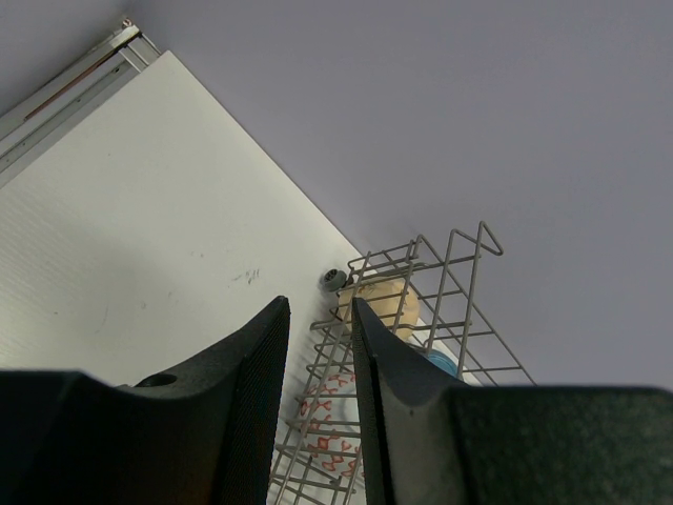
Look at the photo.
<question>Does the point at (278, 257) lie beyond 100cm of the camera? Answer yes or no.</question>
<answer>no</answer>
